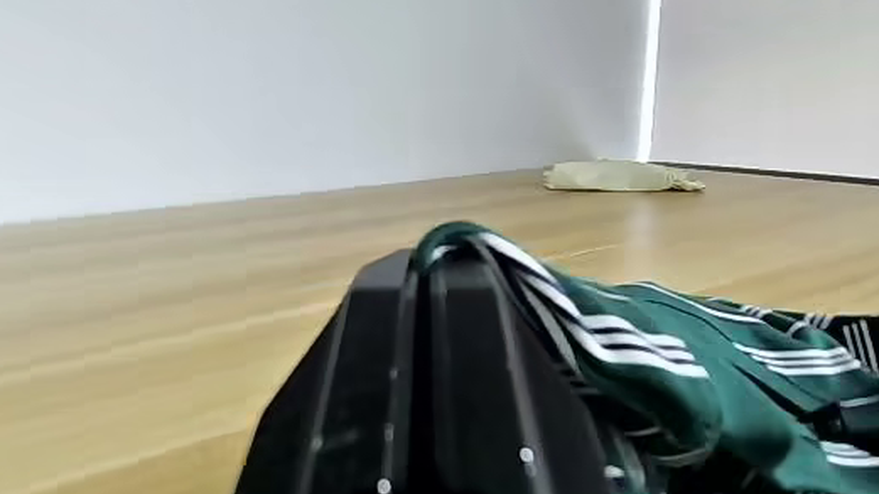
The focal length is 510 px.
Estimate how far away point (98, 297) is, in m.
0.380
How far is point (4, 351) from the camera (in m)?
0.290
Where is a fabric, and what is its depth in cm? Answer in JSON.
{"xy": [560, 177], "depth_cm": 81.8}
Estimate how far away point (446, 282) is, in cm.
7.6
